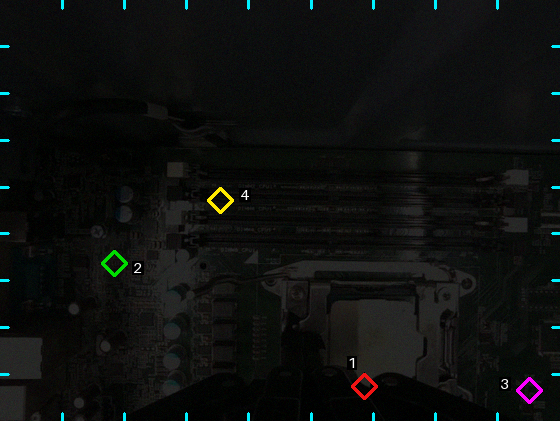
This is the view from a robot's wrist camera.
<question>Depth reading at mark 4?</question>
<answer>Approx. 16 centimetres.</answer>
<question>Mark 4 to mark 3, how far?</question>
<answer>Approx. 18 centimetres.</answer>
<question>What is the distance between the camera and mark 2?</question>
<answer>Approx. 17 centimetres.</answer>
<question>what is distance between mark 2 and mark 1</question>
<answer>Approx. 12 centimetres.</answer>
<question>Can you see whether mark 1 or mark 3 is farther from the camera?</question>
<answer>Mark 3.</answer>
